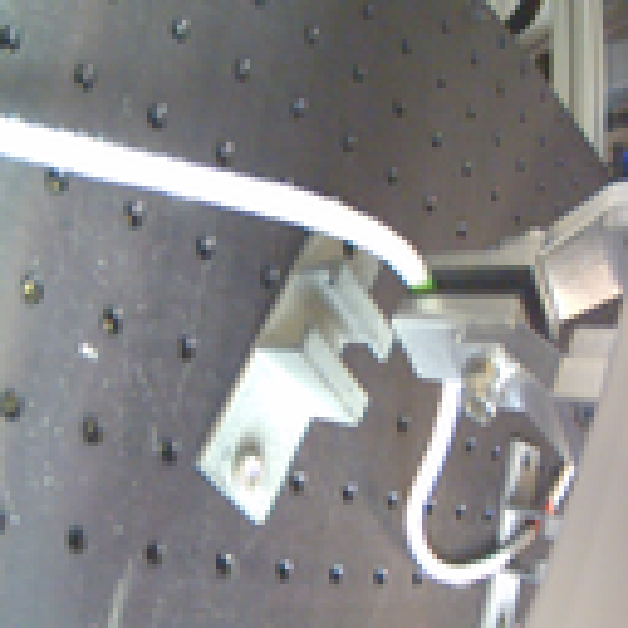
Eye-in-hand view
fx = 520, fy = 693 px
(1) does the camera sit more than 70 centimeters from the spot at pixel (x=556, y=125)
Solution: No.
(2) Let me know the depth of the spot at pixel (x=46, y=419). I need it in centimetres.
Solution: Around 13.2 centimeters.
(3) Tell me the distance between the camera and the spot at pixel (x=380, y=419). I need it in centimetres.
Solution: Around 20.8 centimeters.
(4) Between the spot at pixel (x=556, y=125) and the spot at pixel (x=120, y=483), how far is it, in centimetres?
Solution: Around 30.8 centimeters.
(5) What's the depth to the spot at pixel (x=228, y=399), in centimetres?
Solution: Around 16.6 centimeters.
(6) What is the distance between the camera and the spot at pixel (x=120, y=483), in centimetres?
Solution: Around 14.5 centimeters.
